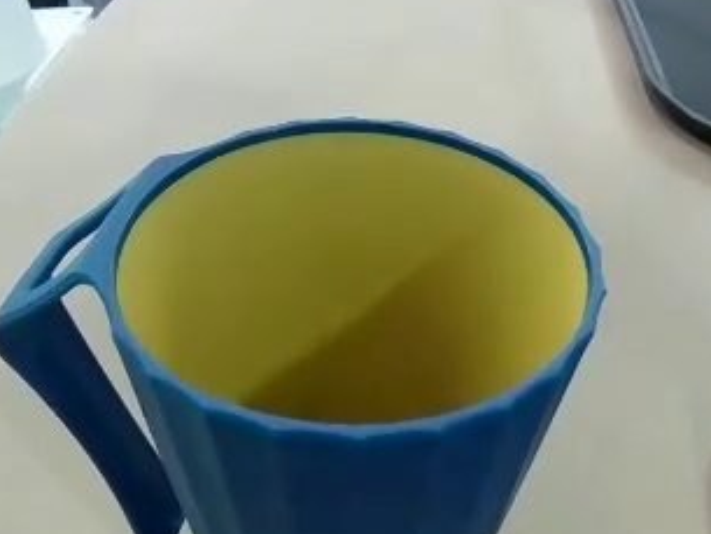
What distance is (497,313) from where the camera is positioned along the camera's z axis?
6.42 inches

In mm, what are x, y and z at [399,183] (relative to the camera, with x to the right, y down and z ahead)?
(8, -16, 163)

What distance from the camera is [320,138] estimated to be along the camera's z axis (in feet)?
0.519

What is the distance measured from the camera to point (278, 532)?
0.125 m

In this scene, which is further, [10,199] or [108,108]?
[108,108]

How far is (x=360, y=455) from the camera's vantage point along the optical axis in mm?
104

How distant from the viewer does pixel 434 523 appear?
0.122 meters

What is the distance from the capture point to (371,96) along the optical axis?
0.403 m

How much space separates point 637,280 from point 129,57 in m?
0.289

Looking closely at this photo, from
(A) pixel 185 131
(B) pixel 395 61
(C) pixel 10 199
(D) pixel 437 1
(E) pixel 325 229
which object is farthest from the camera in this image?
(D) pixel 437 1

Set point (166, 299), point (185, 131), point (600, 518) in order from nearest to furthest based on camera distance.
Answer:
point (166, 299) → point (600, 518) → point (185, 131)

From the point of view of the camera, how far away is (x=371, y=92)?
0.406 metres

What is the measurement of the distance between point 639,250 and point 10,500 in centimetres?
24.5

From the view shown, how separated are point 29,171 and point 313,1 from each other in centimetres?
21.5

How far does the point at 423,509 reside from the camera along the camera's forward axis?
11.8cm

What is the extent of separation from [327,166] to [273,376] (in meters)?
0.053

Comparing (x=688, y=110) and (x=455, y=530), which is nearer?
(x=455, y=530)

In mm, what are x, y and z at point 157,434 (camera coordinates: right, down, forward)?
(-31, 26, 128)

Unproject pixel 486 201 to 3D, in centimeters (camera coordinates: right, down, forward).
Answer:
(2.4, -1.3, 15.7)

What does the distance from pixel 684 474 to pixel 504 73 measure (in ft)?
0.822

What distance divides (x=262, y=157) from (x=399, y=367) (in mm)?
61

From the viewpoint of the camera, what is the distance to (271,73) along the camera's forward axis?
421 millimetres

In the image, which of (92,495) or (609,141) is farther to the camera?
(609,141)
